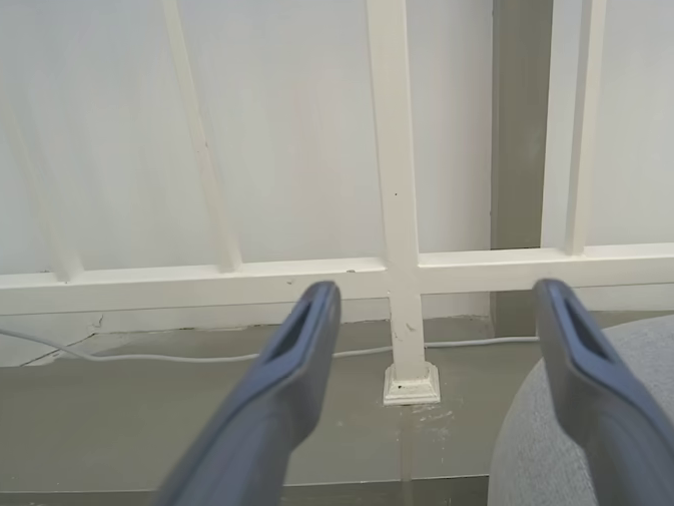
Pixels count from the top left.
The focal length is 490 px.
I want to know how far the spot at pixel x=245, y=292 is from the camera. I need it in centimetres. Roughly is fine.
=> approximately 61 cm
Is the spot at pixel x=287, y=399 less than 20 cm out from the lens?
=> yes
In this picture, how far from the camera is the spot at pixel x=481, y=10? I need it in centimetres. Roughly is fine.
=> approximately 67 cm
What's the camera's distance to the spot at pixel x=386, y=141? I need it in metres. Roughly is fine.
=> approximately 0.53 m
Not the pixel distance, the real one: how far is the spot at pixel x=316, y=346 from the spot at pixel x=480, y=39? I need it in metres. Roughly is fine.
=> approximately 0.71 m
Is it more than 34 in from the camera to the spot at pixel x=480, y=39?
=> no
